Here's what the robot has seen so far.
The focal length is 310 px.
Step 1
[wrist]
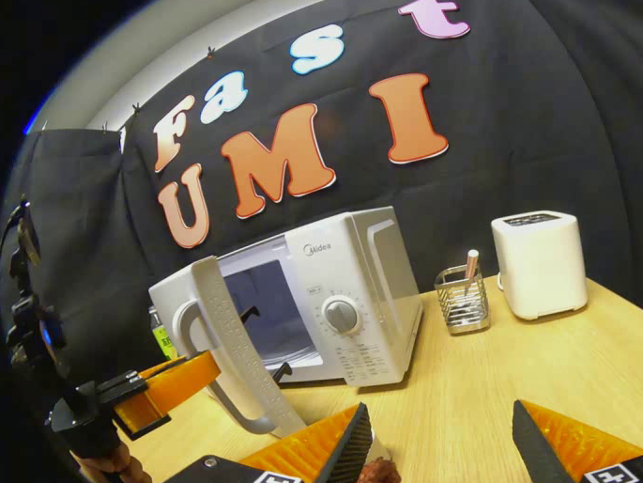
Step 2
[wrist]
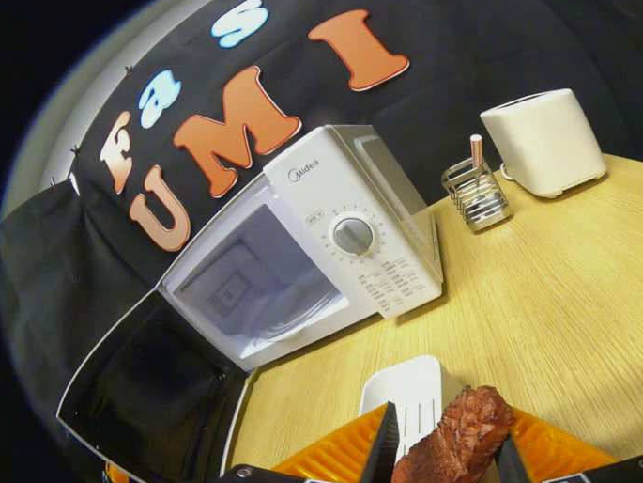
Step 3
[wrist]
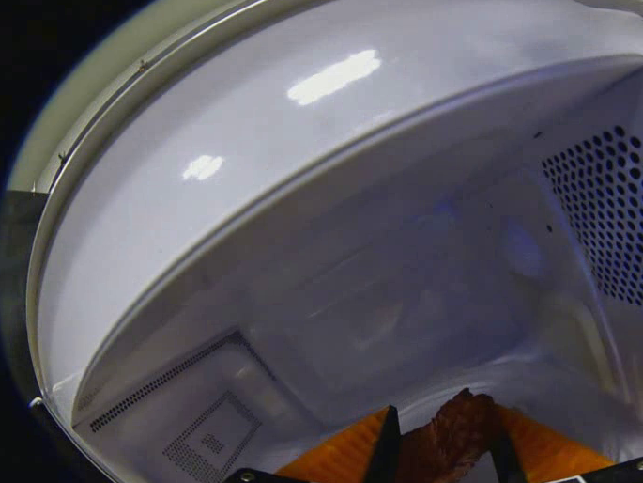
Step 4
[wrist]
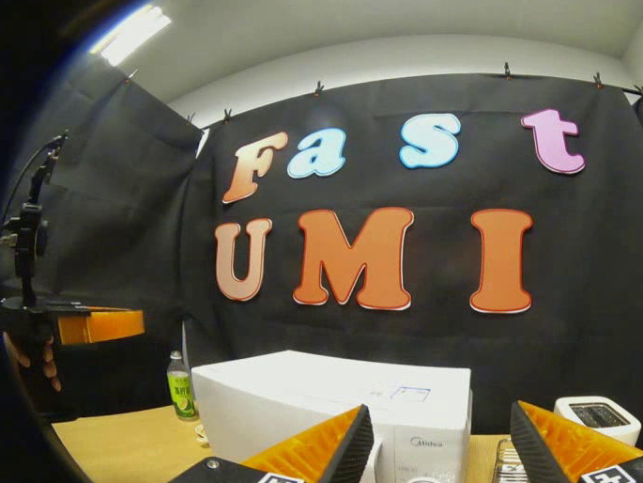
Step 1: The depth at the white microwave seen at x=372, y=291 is 13.4 inches.
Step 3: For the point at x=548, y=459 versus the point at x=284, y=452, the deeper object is the point at x=284, y=452.
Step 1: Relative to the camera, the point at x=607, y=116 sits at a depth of 18.8 inches.
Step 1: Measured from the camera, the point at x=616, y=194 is 20.1 inches away.
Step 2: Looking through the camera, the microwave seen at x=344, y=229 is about 11.9 inches away.
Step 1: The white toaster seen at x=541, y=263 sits 13.0 inches from the camera.
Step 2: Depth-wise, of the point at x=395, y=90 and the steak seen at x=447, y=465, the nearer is the steak seen at x=447, y=465.
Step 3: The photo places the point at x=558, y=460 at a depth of 1.7 inches.
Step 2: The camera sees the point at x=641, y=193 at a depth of 7.6 inches.
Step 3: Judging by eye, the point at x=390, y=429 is 3.8 inches from the camera.
